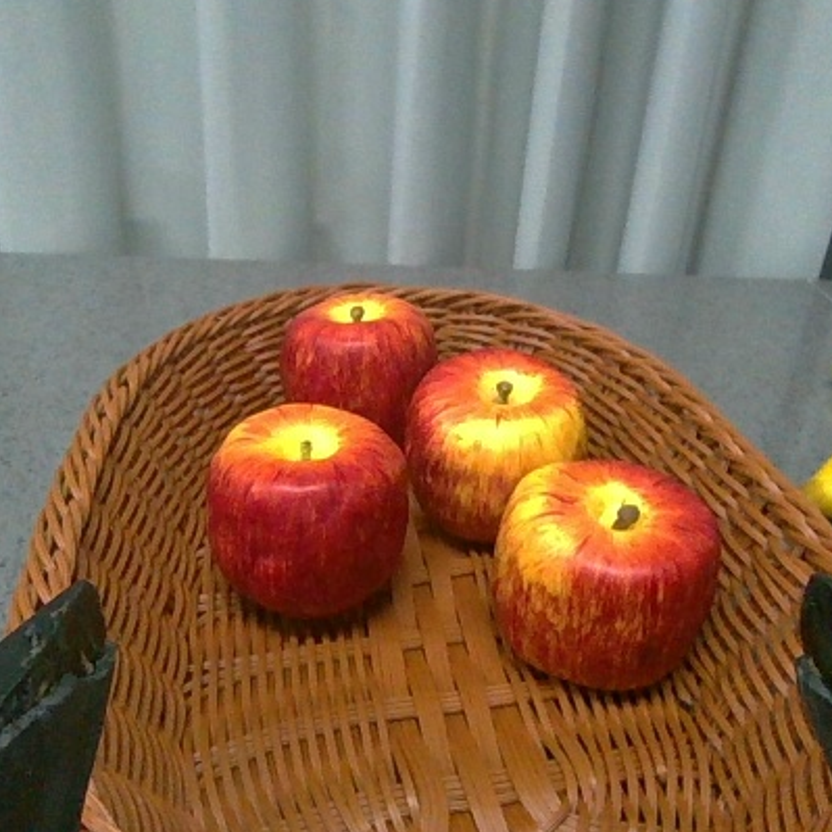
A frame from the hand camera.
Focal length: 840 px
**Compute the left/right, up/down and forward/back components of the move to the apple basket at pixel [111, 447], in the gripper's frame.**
Left 4.0 inches / down 3.7 inches / forward 7.1 inches.

